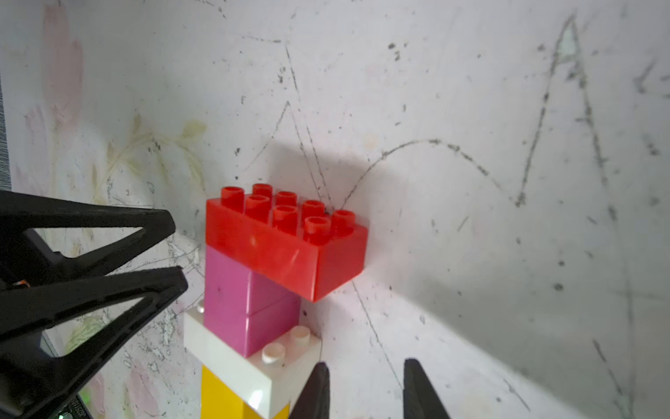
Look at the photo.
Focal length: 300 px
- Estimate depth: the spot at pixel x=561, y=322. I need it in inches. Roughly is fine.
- 3 inches.
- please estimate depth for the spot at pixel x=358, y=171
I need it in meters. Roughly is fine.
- 0.12 meters.
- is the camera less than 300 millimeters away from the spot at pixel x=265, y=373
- Yes.
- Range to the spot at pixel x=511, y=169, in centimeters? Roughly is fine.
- 9 centimeters.
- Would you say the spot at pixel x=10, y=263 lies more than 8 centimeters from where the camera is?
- Yes.
